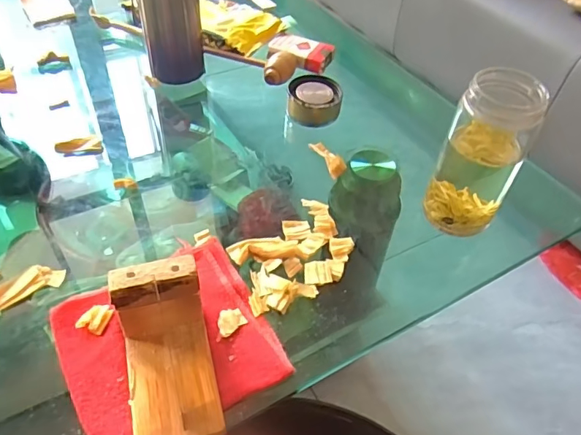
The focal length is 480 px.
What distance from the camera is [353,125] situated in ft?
4.473

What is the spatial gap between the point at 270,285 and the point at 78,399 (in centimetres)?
17.4

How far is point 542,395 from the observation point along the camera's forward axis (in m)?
0.829

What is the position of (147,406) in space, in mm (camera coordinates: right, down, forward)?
(-100, 132, 334)

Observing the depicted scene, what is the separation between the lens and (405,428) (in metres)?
0.756

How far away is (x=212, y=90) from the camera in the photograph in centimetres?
88.8

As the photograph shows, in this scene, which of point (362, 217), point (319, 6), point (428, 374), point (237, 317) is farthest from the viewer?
point (319, 6)

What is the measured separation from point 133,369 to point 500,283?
791mm

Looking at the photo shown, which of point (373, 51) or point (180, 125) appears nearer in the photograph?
point (180, 125)

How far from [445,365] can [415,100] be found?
1.903 ft

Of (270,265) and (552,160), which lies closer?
(270,265)

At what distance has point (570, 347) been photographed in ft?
2.900

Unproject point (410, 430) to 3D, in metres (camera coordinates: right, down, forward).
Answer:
(0.189, 0.335, 0.756)

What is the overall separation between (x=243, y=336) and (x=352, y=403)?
0.455 meters

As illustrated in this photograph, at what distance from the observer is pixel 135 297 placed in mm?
334

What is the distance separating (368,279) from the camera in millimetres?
749

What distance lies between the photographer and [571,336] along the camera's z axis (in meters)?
0.899

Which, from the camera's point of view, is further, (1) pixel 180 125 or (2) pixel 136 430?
(1) pixel 180 125

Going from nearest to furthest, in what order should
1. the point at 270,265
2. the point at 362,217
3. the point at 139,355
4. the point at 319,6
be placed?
the point at 139,355 → the point at 270,265 → the point at 362,217 → the point at 319,6

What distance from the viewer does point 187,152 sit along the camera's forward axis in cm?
87.8

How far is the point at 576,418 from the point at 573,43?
62.2 cm

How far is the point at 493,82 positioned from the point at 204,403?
0.348 metres

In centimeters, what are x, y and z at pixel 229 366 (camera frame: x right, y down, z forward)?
(-4.7, 11.7, 37.6)
